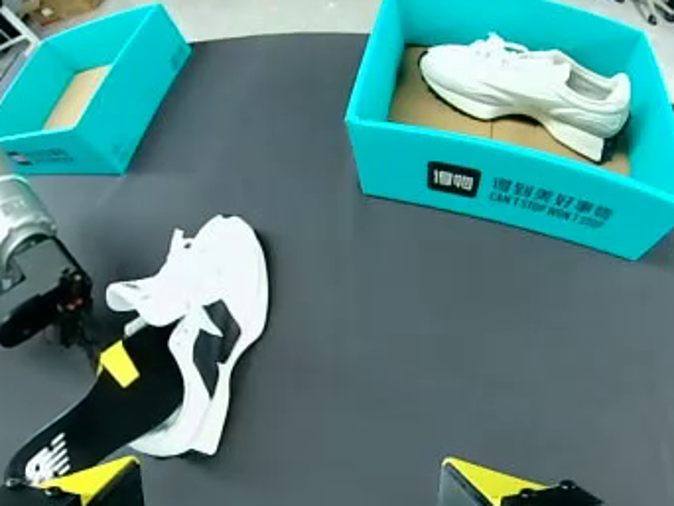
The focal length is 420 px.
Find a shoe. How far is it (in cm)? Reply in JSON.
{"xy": [211, 288], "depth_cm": 43.4}
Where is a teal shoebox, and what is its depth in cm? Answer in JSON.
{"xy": [619, 205], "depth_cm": 31.0}
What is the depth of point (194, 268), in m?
0.43
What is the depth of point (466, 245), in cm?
44.7
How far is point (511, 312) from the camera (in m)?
0.42
